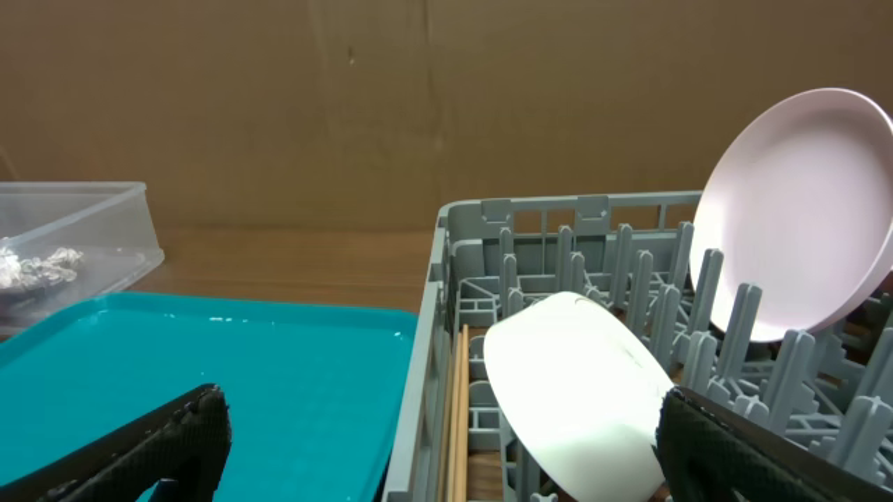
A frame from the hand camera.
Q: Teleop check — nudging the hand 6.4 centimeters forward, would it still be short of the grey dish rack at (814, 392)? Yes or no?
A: yes
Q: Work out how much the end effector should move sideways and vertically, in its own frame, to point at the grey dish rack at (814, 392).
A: The gripper should go 24.0 centimeters to the right and 13.5 centimeters down.
